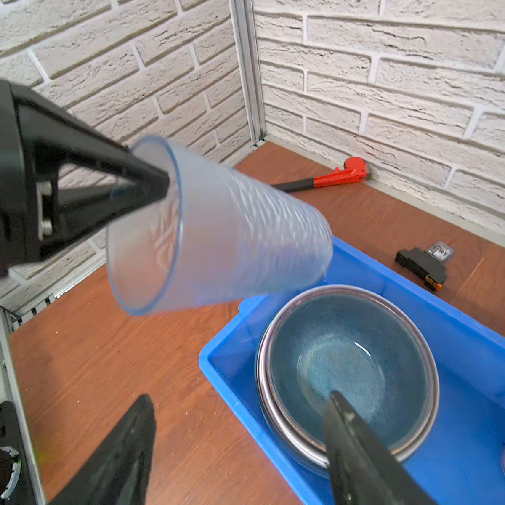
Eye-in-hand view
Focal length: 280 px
**The dark blue bowl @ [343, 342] sideways from the fingers: how far? Answer in inches.**
right by 5

**How far should the end effector advance along its axis to be level with the blue bin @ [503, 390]? Answer in inches. Just the number.**
6

**How far is the dark blue bowl from me, looking through this camera? Answer in inches. Just the number.**
13

**Work out how far left or right the blue bin is from the claw. Answer in inches.**
right by 12

